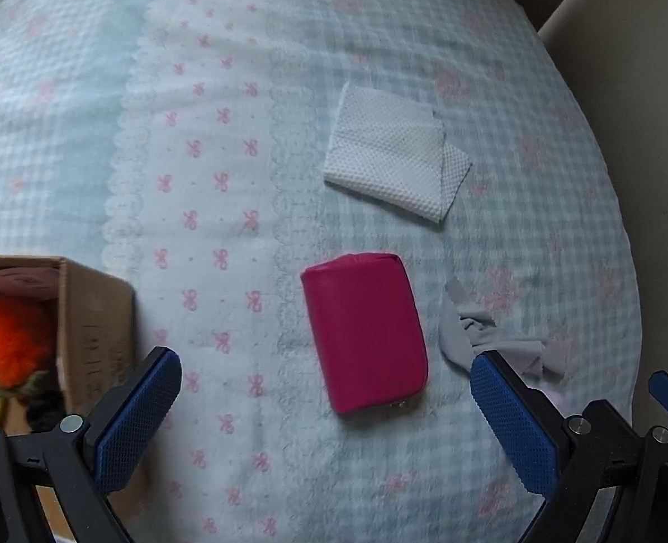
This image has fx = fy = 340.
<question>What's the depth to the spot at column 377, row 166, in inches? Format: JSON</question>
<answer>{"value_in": 10.2}</answer>
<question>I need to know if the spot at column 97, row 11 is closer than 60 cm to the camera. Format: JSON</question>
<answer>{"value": true}</answer>
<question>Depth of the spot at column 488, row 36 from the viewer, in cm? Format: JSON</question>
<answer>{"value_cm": 32.9}</answer>
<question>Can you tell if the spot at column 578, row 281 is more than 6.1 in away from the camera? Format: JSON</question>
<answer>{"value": true}</answer>
